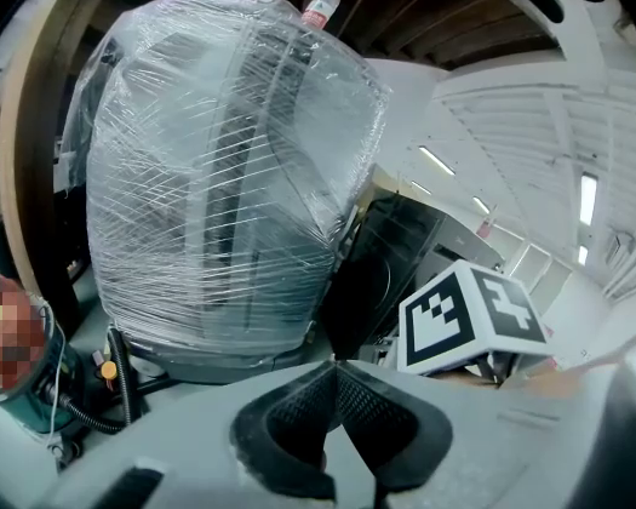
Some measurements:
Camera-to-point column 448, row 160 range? Approx. 3455 mm.
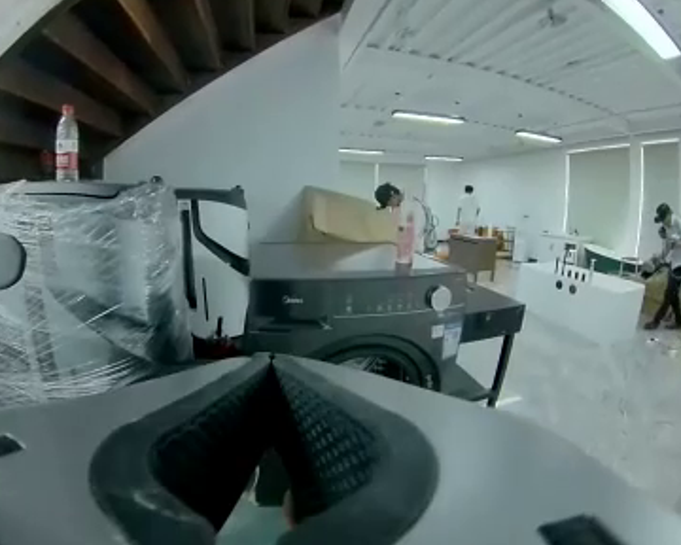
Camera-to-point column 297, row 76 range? Approx. 1764 mm.
